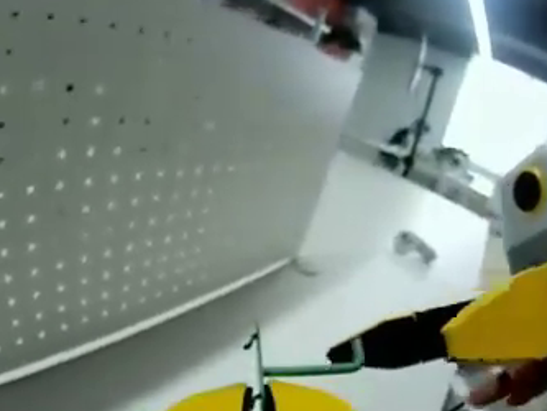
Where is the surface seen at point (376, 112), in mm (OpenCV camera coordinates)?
(1580, -1411, 5027)

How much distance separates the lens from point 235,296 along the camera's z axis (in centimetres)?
51.8

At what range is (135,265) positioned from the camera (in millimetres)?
344

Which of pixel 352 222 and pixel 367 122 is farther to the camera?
pixel 367 122

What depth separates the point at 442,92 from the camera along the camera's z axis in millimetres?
4667

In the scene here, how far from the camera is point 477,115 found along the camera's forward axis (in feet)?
14.533

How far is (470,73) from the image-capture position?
4.406 m

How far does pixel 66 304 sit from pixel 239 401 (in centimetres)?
27.8

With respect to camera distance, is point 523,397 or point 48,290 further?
point 48,290

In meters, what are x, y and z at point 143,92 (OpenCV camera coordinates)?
(-0.106, -0.095, 0.266)

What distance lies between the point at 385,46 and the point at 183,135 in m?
5.465

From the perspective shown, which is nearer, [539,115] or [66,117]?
[66,117]

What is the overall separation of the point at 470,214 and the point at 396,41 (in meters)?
4.139

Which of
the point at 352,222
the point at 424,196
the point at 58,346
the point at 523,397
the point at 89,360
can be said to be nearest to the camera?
the point at 523,397

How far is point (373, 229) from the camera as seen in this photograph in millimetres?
986

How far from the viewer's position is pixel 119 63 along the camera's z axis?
235 millimetres

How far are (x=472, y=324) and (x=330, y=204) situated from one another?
0.987 metres

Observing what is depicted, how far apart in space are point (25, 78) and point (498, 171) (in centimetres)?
543.9

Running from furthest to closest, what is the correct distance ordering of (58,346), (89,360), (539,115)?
1. (539,115)
2. (89,360)
3. (58,346)

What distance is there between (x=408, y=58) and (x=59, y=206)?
5.477 metres

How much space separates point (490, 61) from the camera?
4.207 metres

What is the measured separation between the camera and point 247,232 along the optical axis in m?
0.496

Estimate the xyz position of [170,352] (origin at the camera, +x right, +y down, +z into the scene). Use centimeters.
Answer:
(-12.1, 17.3, 37.3)
